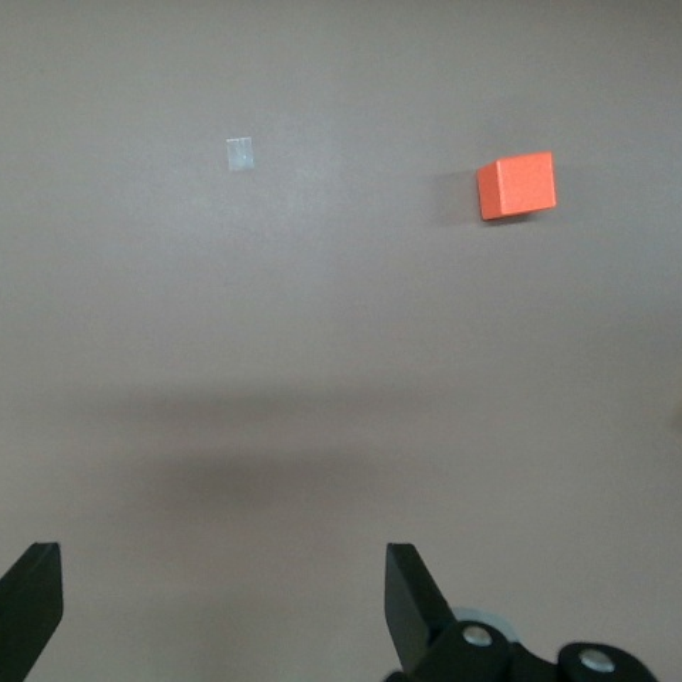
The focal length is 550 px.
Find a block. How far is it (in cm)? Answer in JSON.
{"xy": [516, 185], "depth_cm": 48.7}
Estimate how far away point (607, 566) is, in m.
0.58
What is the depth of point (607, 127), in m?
0.52
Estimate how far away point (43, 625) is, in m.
0.14
